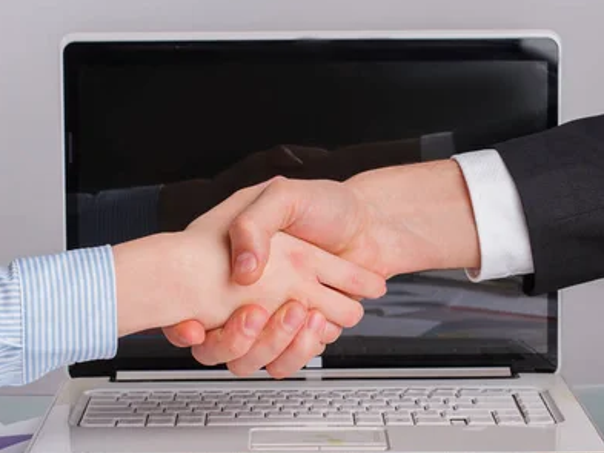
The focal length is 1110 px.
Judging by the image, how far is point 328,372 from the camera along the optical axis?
3.98ft

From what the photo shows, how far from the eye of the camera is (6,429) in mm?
1152

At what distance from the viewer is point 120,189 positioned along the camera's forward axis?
120 centimetres

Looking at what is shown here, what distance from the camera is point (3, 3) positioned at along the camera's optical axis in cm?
153

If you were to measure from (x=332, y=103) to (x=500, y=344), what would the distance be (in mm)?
320

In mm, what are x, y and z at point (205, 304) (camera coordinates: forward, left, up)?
(1076, 94, -76)

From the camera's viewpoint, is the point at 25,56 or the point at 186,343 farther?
the point at 25,56

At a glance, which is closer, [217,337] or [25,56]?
[217,337]

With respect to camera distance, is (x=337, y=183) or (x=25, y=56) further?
(x=25, y=56)

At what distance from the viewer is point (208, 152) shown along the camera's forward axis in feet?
3.94

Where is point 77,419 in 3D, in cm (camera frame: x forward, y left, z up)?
(104, 21, -18)

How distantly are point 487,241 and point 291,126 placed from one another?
0.25 meters

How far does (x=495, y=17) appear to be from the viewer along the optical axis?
1537 millimetres

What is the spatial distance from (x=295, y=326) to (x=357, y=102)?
27 cm

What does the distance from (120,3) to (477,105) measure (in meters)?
0.57

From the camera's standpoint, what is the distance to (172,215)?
1209 mm

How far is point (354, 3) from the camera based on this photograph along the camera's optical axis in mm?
1533

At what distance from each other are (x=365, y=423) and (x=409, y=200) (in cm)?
26

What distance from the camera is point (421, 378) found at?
1.21 m

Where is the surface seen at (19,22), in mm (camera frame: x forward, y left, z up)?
(1531, 386, 279)

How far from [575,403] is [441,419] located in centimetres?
14
